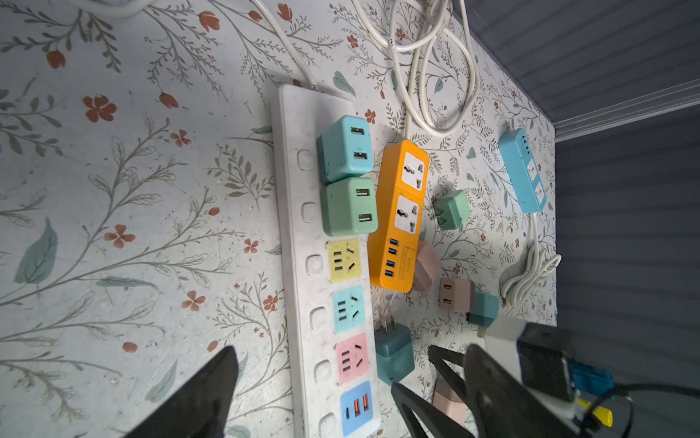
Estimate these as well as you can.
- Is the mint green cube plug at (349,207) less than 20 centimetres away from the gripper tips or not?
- yes
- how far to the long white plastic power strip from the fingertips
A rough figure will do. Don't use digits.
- thirteen centimetres
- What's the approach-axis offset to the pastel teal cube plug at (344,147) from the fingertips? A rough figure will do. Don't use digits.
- twelve centimetres
